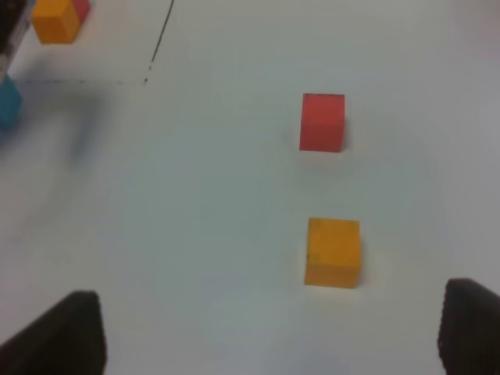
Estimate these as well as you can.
Operator: The red cube — depth? Roughly is fine.
Robot: 17 inches
Operator: 3.7 inches of clearance, enough for the red cube? (yes/no)
Robot: Yes
